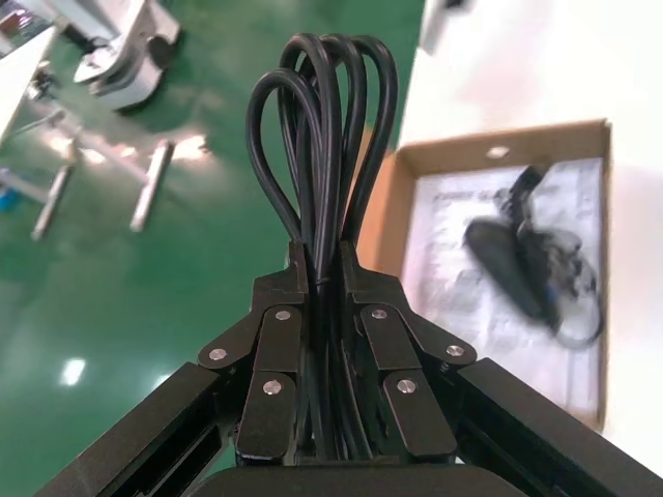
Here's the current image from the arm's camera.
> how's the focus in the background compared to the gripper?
blurry background, sharper gripper
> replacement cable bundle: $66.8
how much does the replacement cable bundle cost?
it costs $66.8.
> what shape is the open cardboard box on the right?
it's rectangular.
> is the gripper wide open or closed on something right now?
it's closed on something.
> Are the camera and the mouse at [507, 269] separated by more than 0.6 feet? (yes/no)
Yes.
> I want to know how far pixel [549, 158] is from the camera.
1.4 feet.
